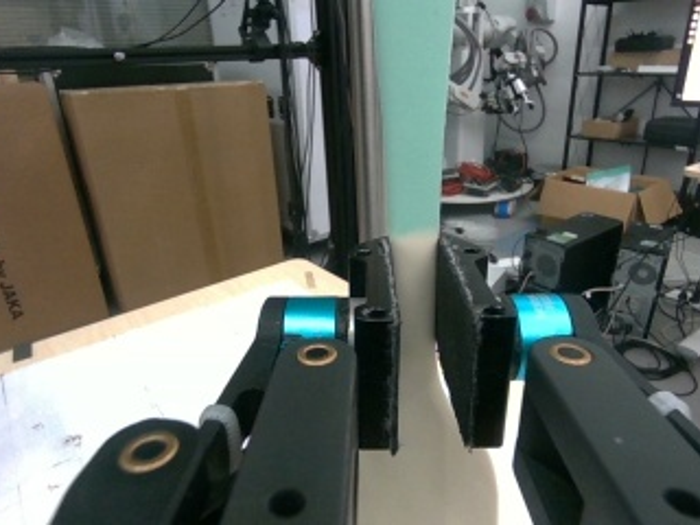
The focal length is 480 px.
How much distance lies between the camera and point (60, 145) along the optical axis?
1738mm

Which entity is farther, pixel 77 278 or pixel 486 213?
pixel 486 213

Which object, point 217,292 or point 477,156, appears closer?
point 217,292

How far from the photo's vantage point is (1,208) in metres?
1.680

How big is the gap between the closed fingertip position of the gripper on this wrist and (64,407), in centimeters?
53.4

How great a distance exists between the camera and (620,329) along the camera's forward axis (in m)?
1.652

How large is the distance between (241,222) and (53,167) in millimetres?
730

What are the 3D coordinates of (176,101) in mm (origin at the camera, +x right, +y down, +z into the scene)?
(-671, -622, 1851)

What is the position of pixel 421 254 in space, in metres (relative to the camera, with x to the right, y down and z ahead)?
(0.016, -0.002, 0.108)

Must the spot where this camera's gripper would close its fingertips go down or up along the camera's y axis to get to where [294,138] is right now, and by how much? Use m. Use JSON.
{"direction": "up", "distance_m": 0.410}

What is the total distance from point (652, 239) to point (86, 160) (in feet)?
6.606

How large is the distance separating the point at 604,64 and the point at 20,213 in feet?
10.119

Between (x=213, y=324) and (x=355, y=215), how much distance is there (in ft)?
3.142

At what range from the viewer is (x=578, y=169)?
271.9 centimetres

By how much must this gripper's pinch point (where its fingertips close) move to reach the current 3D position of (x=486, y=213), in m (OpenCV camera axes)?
(0.854, -0.319, 2.867)

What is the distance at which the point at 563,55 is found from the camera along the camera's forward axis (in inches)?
116.46

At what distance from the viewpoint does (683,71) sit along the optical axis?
1.394m

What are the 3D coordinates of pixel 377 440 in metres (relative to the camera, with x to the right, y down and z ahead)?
(0.005, 0.031, 0.082)

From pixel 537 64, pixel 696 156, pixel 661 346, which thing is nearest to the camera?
pixel 661 346

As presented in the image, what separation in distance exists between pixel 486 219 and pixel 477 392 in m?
2.925

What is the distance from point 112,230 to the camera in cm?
183.2

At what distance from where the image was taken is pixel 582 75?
2.784 m

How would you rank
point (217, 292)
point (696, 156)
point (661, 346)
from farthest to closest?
point (696, 156) > point (661, 346) > point (217, 292)

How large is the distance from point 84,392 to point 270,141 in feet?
5.681

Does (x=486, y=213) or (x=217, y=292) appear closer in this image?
(x=217, y=292)

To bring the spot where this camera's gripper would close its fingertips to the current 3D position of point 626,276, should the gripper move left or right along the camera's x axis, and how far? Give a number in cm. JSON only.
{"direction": "right", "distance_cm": 93.5}

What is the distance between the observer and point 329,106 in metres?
1.430
